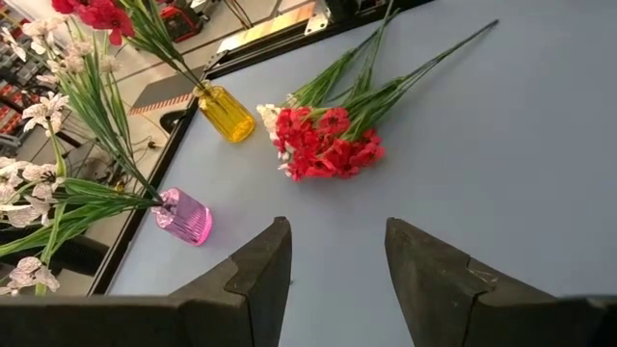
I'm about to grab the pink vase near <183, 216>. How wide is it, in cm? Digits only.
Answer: 8
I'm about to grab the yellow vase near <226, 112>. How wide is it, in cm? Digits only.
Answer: 6
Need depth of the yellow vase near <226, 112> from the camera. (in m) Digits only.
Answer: 0.53
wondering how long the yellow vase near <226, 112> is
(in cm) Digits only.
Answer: 11
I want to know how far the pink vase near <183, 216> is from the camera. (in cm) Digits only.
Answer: 44
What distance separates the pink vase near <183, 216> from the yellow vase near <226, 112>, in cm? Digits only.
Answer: 19
